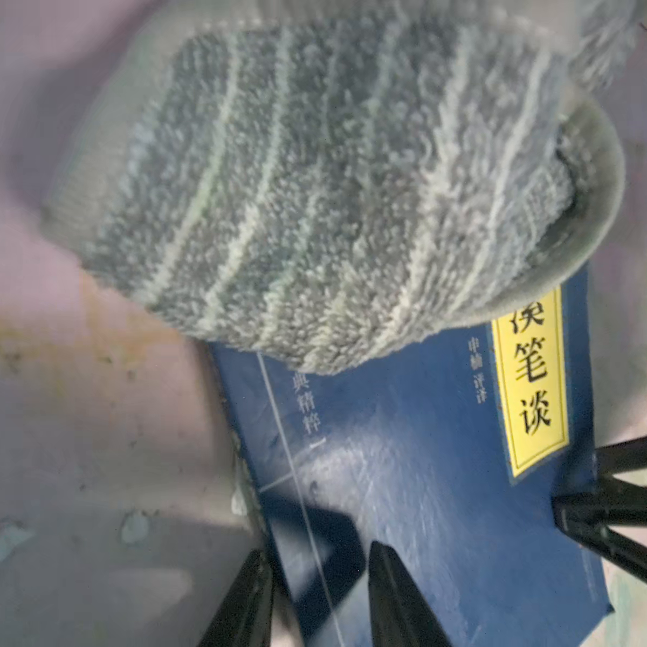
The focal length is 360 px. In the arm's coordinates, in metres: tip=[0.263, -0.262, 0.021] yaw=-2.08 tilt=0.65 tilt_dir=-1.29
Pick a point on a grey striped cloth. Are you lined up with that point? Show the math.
Grey striped cloth: pixel (335, 183)
Where the gripper would land if lowered vertically: (322, 551)
Offset right in the picture ~ -0.016 m (as if seen from straight overhead; perspective puts the point's pixel right of the landing spot)
Offset up in the picture ~ 0.074 m
Picture right, in the arm's axes = (cos(yaw), sin(yaw)) = (cos(-2.08), sin(-2.08)) = (-0.487, -0.873)
Picture up, in the arm's axes = (-sin(yaw), cos(yaw)) = (0.873, -0.487)
Move = offset right * picture right + offset up * picture up = -0.016 * (-0.487, -0.873) + 0.074 * (0.873, -0.487) = (0.072, -0.022) m
New position = tip + move = (0.263, -0.262) + (0.072, -0.022) = (0.335, -0.284) m
Distance to move = sqrt(0.072**2 + (-0.022)**2) = 0.075 m
Lined up (within 0.02 m)? 0.075 >= 0.02, so no
